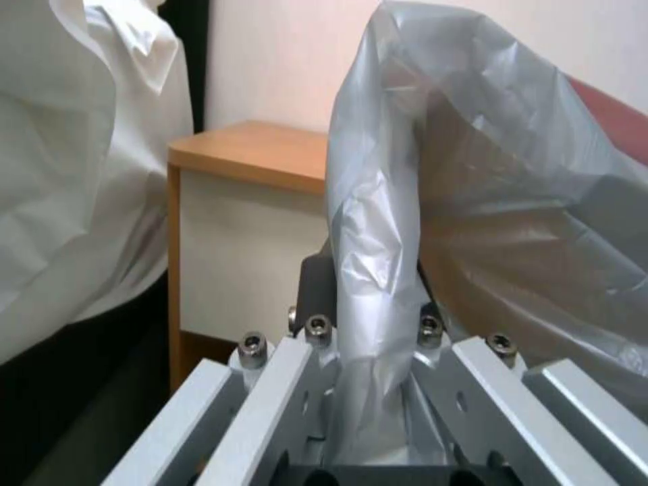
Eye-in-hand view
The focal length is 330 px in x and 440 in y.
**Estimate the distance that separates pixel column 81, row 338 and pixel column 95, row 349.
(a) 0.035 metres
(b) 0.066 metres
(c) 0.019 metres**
(a)

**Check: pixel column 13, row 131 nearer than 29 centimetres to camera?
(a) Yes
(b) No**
(a)

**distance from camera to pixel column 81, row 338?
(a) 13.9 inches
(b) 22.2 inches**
(a)

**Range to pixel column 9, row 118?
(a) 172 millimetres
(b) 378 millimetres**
(a)

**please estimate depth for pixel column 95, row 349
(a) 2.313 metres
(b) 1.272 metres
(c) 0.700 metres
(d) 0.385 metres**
(d)

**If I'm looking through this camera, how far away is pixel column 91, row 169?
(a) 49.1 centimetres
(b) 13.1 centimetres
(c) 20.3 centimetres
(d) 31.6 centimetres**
(c)

